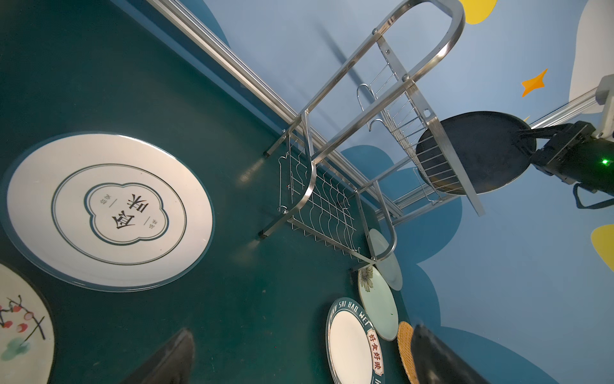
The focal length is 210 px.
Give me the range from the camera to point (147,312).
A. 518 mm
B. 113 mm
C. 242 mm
C
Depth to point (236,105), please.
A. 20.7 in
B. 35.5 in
A
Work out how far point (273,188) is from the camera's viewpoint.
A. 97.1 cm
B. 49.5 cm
B
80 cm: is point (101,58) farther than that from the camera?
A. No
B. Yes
A
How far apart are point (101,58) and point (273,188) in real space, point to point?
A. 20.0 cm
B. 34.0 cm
B
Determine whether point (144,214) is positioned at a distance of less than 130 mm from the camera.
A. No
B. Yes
A
